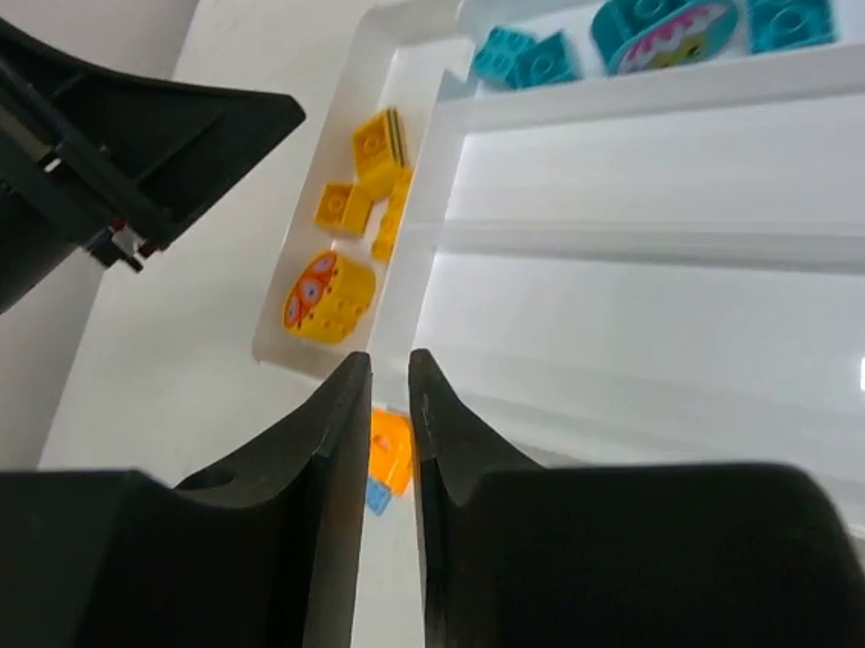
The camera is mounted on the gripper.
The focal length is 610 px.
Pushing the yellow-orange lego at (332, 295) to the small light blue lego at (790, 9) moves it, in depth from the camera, closer
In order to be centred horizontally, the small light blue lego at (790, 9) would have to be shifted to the left.
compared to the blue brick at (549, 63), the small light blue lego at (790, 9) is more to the right in this shot.
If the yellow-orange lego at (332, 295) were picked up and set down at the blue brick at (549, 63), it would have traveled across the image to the right.
